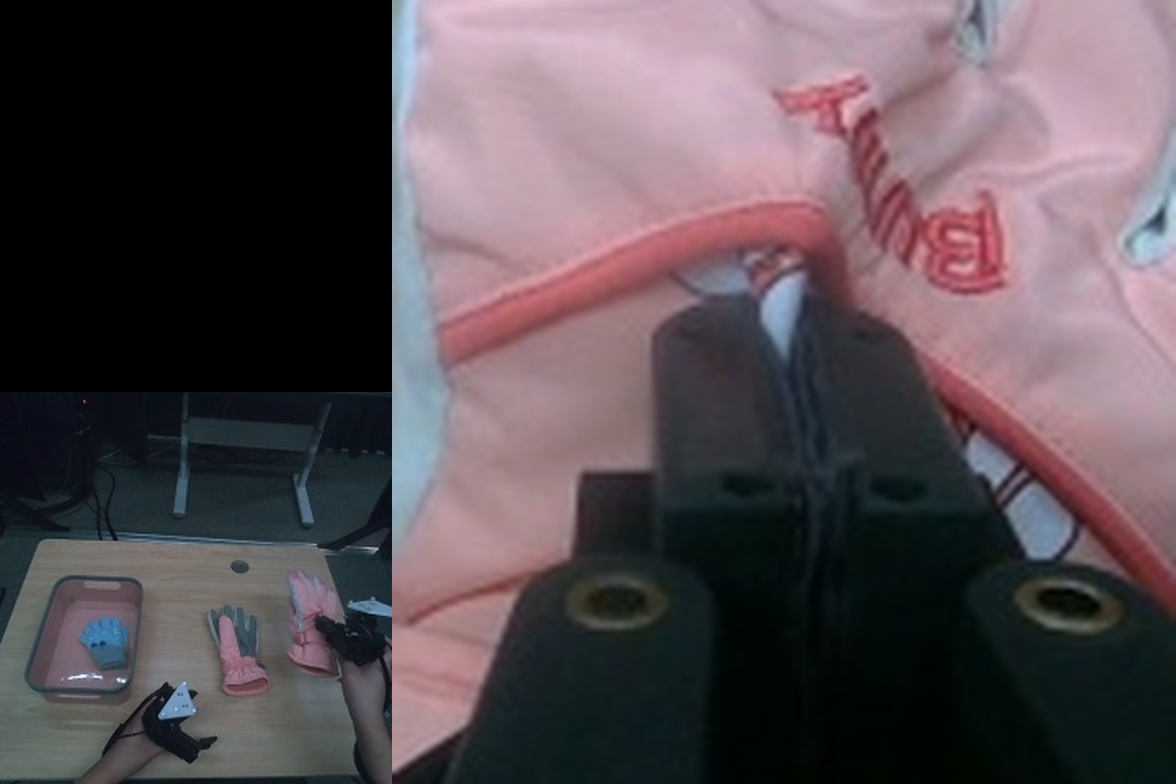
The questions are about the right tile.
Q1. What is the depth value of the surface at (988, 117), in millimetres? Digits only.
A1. 137

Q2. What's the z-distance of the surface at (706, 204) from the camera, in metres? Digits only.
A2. 0.113

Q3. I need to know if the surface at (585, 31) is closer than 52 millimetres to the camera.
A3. Nope.

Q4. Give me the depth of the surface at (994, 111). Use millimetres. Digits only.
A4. 137

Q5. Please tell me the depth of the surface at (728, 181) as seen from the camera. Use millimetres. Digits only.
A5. 113

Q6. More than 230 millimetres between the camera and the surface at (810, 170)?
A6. Nope.

